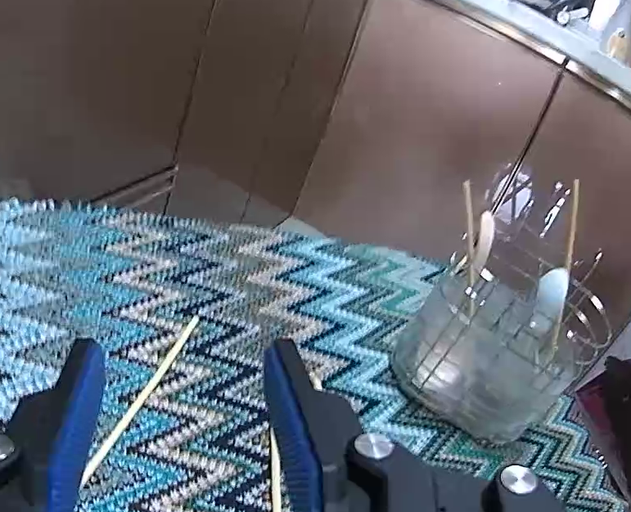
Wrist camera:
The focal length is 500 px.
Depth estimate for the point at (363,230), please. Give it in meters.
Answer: 1.246
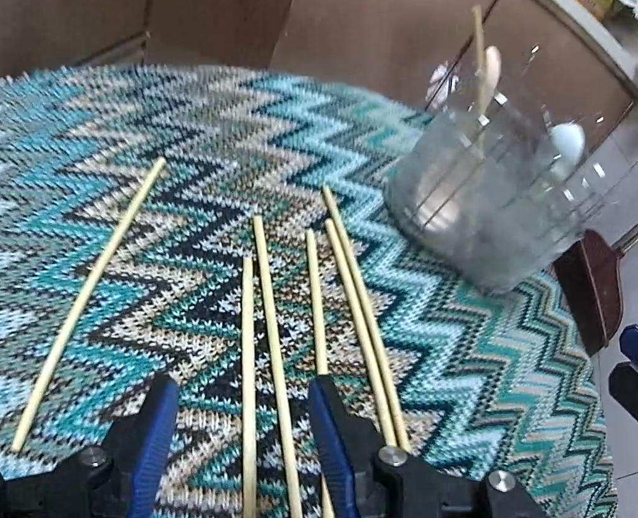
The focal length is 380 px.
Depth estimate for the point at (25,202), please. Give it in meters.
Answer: 0.174
